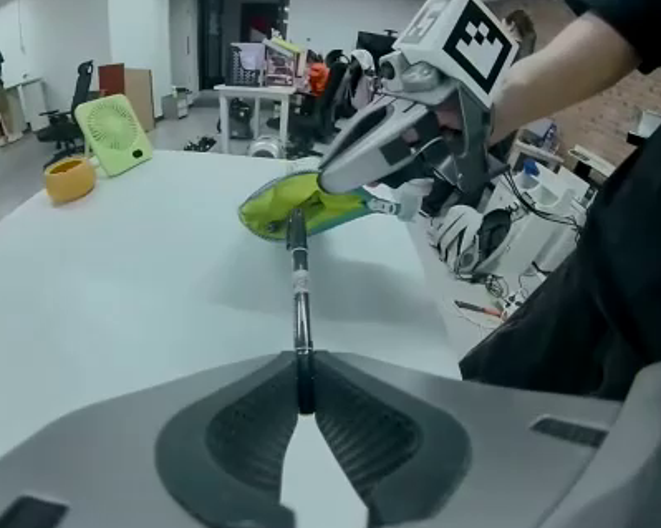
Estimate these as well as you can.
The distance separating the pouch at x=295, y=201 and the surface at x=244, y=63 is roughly 6.3ft.
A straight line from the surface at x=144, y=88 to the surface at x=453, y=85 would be 13.2ft long.
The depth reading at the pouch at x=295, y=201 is 0.7ft.
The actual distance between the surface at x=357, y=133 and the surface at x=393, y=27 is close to 17.8ft.
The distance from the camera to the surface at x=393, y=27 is 11.2ft.
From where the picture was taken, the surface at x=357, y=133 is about 0.7ft away.
